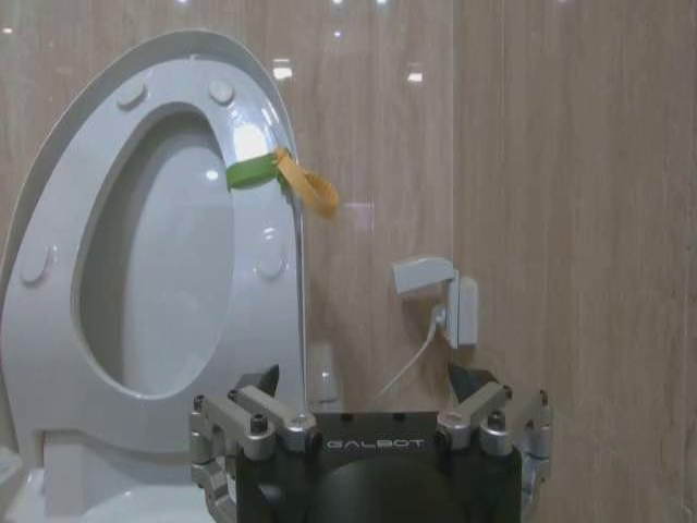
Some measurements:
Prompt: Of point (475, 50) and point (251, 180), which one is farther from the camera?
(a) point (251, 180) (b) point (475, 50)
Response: b

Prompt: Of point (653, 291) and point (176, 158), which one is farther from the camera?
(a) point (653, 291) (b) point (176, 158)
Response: b

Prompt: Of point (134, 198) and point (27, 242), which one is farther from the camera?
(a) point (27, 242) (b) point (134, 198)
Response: b

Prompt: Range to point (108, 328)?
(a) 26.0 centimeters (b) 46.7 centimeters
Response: b

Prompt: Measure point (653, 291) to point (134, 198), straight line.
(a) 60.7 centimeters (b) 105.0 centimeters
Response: a

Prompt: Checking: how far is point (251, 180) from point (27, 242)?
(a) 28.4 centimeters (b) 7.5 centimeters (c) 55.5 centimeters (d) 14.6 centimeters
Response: a

